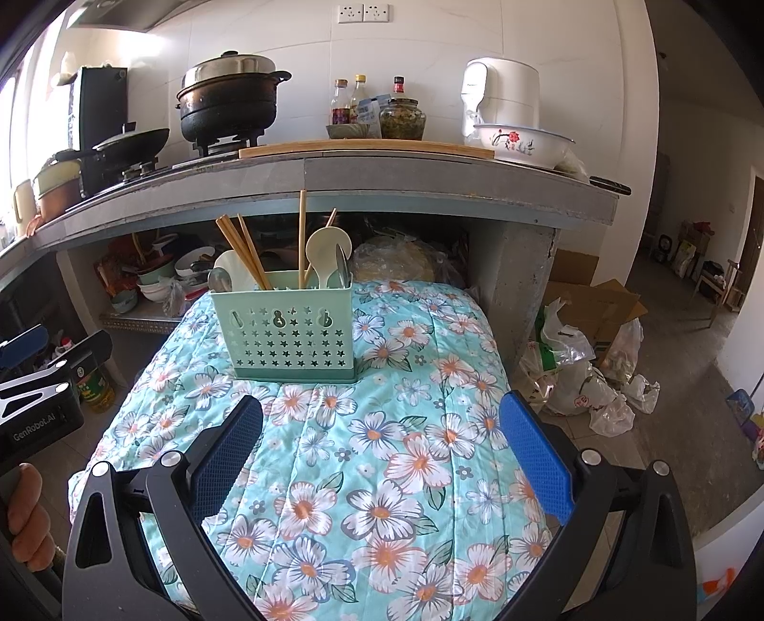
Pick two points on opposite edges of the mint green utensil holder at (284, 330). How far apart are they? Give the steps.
True span ≈ 15.6 cm
Edges: (280, 271), (284, 382)
Span in pixels = √((284 - 280)² + (382 - 271)²) = 111 px
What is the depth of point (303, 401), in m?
0.36
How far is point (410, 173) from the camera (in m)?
0.43
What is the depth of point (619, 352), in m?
1.01
